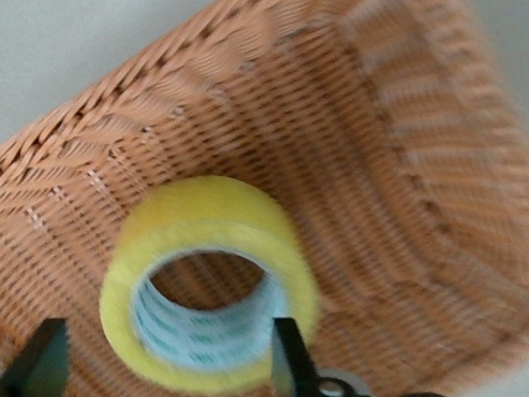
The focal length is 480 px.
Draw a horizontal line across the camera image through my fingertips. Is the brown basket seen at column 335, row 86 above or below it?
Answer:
above
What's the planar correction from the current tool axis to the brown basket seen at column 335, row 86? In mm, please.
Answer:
right: 82 mm, up: 91 mm
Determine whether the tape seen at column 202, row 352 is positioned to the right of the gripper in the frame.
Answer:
yep
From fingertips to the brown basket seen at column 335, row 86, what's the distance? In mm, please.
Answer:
157 mm
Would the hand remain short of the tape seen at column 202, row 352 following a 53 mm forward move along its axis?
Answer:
yep
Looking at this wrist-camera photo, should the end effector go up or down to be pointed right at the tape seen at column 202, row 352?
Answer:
down
